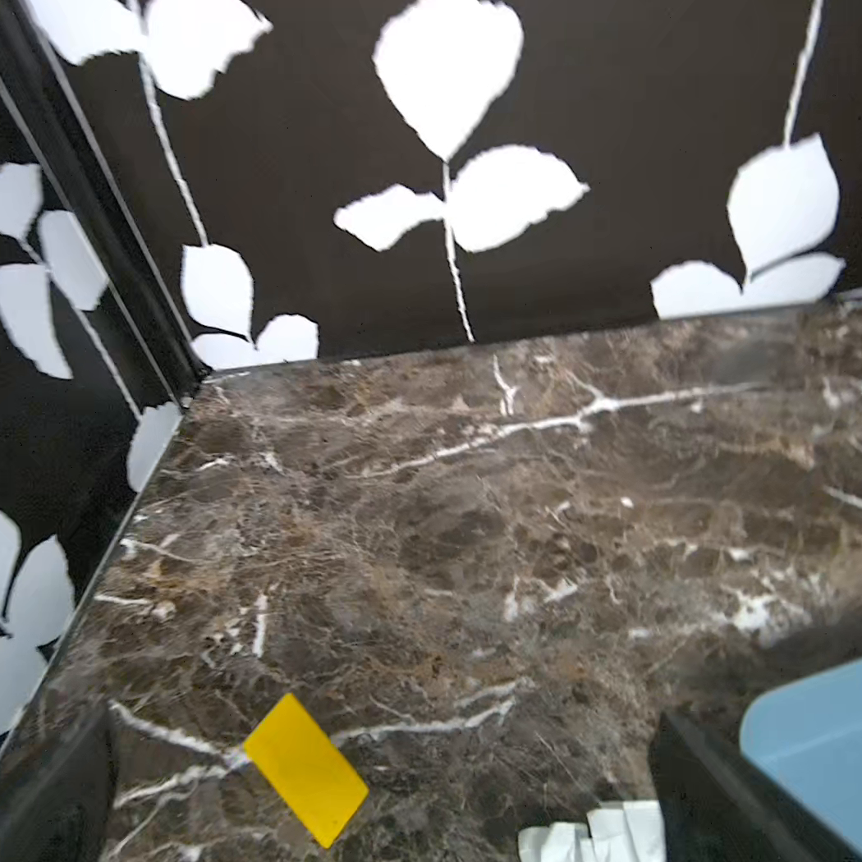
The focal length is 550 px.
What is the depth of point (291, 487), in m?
0.411
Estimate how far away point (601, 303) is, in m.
0.482
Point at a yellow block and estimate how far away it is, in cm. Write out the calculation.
Position in the image: (314, 778)
Edges: (264, 718), (348, 821)
Size in pixels = √((348 - 264)² + (821 - 718)²) = 133 px
Actual size ≈ 5.8 cm
Depth = focal length · actual size / size in pixels = 550 · 5.8 / 133 = 24.0 cm
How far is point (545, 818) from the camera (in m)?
0.234
